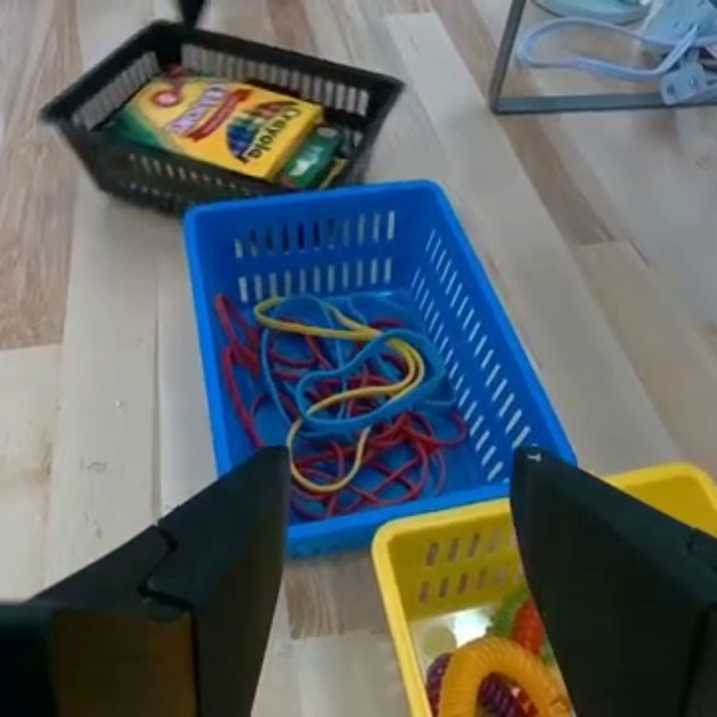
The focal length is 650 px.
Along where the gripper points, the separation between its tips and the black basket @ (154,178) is 242 millimetres.
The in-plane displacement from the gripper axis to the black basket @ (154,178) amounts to 104 millimetres to the left and 28 millimetres up.
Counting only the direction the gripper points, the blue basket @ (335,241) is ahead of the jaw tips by 202 millimetres.
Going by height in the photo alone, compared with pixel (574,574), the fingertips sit higher.
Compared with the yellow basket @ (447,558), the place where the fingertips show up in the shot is higher.
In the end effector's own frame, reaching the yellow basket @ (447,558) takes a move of 25 millimetres to the right, 78 millimetres down and 78 millimetres forward.
